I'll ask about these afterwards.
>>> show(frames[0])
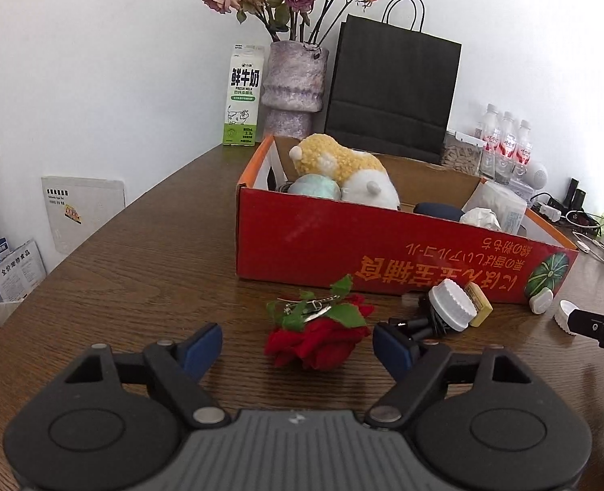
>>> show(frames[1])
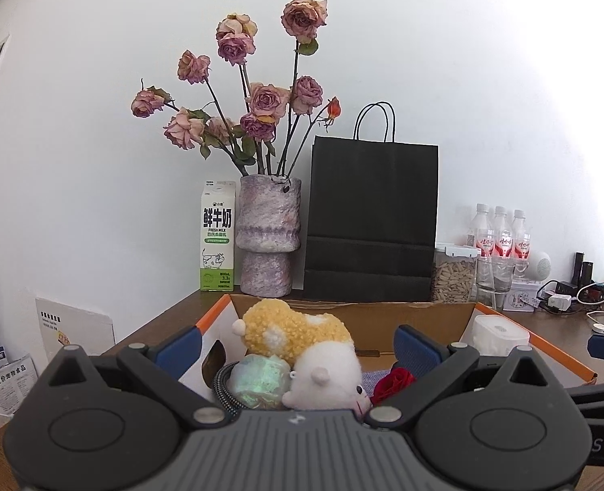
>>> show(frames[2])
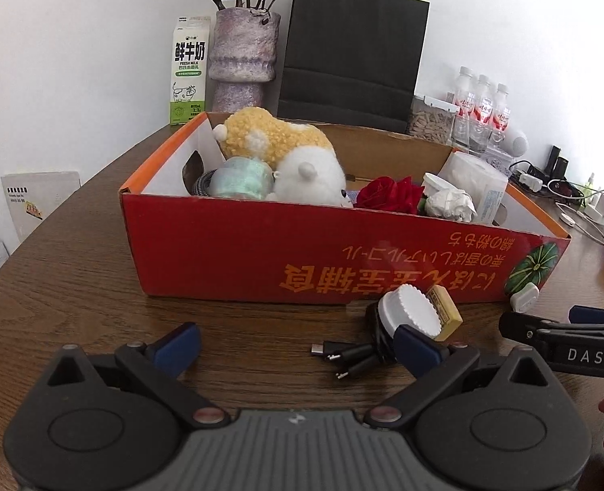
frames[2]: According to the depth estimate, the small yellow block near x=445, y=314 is 16.4 cm from the camera.
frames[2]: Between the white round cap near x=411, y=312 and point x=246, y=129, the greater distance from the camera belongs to point x=246, y=129.
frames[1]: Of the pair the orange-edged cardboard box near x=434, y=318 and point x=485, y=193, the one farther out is point x=485, y=193.
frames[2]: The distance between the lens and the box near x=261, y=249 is 15.2 cm.
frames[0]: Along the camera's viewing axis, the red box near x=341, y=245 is 20.0 cm out.
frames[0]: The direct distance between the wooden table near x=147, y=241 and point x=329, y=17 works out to 62.4 cm.
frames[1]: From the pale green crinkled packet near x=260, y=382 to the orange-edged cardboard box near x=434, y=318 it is 24.4 cm.
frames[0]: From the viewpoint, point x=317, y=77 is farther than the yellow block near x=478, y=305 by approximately 34.2 cm.
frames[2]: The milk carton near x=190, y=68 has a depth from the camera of 48.0 cm.
